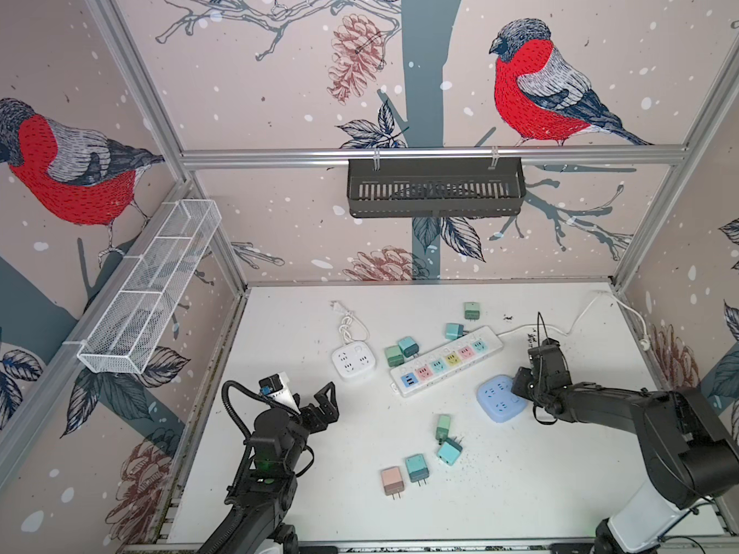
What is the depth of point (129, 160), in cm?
81.8
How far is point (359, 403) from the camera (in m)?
0.977
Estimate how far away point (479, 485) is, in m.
0.851
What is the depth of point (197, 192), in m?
1.005
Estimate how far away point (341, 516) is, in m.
0.818
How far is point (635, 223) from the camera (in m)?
1.118
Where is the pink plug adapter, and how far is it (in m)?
(393, 483), 0.833 m
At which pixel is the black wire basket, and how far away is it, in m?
(391, 190), 1.079 m
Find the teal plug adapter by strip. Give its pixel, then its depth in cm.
(452, 331), 109.0 cm
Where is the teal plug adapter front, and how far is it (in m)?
(419, 471), 0.842 m
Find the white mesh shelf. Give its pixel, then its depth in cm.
(112, 346), 70.1 cm
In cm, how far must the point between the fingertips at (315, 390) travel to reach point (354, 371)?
15.5
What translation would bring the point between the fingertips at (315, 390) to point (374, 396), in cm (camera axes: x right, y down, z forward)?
11.9, 3.9, 12.1
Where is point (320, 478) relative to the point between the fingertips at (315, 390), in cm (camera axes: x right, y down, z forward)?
1.1, 19.3, 0.3
